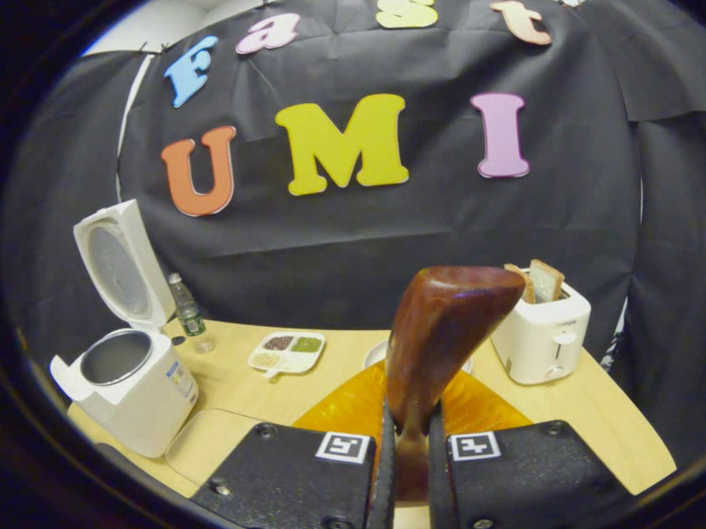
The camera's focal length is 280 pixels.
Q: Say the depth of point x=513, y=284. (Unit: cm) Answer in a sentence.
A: Along the camera's viewing axis, point x=513, y=284 is 6.5 centimeters out.
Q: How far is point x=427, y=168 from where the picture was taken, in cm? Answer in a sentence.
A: The distance between the lens and point x=427, y=168 is 68.5 centimeters.
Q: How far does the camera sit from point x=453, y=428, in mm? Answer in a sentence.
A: From where the picture was taken, point x=453, y=428 is about 75 millimeters away.
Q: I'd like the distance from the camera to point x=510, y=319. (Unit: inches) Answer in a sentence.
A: The range from the camera to point x=510, y=319 is 15.4 inches.
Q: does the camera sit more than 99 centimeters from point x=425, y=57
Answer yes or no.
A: no
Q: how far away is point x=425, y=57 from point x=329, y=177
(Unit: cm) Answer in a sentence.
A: As the crow flies, point x=329, y=177 to point x=425, y=57 is 50.5 centimeters.
